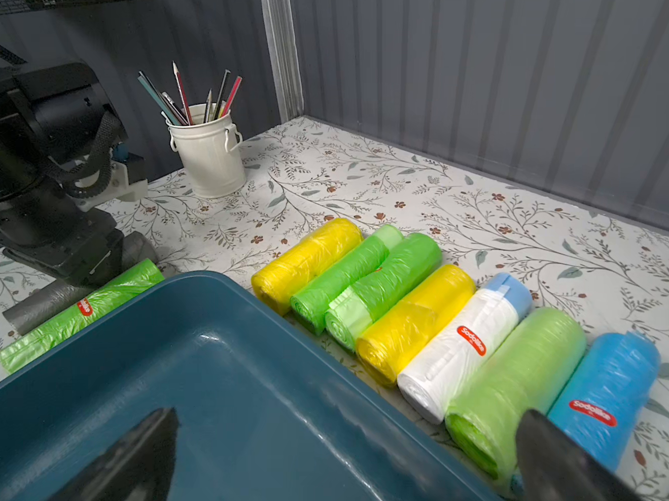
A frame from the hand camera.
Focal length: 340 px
Input: left/right distance from the fingertips to the white roll at <433, 378>
A) right by 63 millimeters
B) left by 63 millimeters
Output: A
Input: Along the approach vector, what's the offset from the TCP to the bright green roll at <369, 298>?
A) 25 millimeters
B) 101 millimeters
C) 203 millimeters
D) 50 millimeters
Output: C
Input: how much left or right till im lined up with the bright green roll at <369, 298>
Output: Right by 17 millimeters.
Input: Tell me the distance from the viewpoint to the white roll at <433, 378>.
A) 386 millimeters
B) 262 millimeters
Output: B
